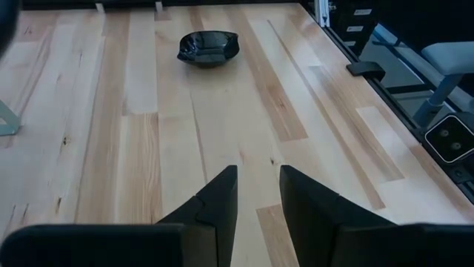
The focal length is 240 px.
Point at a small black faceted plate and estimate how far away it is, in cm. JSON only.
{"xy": [209, 47], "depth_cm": 36.8}
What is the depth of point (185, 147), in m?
0.27
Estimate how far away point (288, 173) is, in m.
0.10
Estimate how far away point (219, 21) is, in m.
0.47
